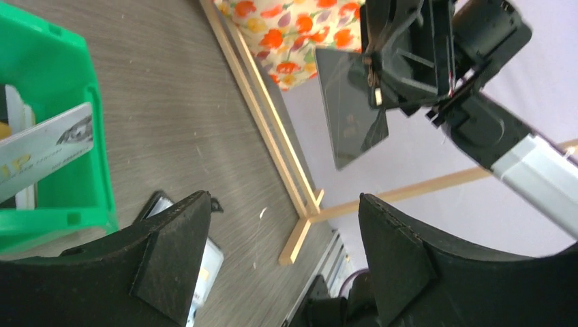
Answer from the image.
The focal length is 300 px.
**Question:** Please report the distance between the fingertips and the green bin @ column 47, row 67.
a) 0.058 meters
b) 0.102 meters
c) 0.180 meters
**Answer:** c) 0.180 meters

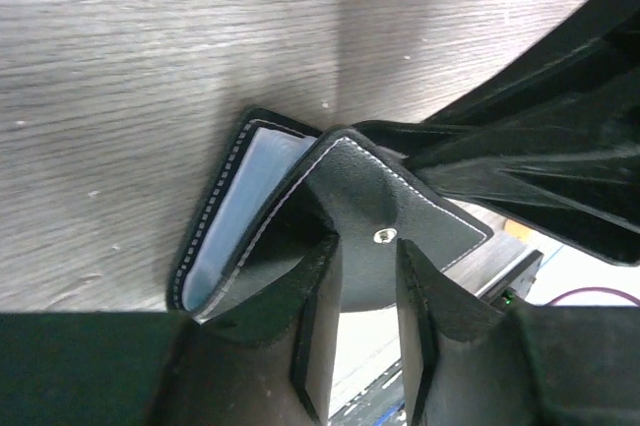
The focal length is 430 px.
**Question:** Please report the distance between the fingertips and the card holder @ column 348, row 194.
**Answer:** 0.023 meters

